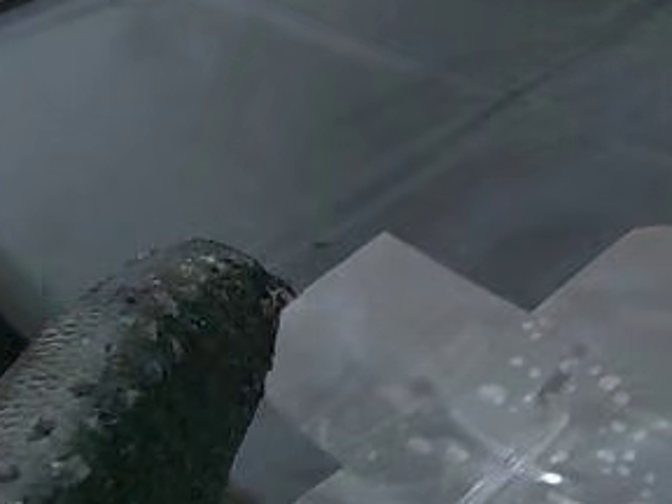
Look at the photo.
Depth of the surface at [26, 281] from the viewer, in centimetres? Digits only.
27.0

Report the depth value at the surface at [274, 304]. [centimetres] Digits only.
10.5

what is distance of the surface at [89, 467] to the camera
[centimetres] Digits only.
6.9

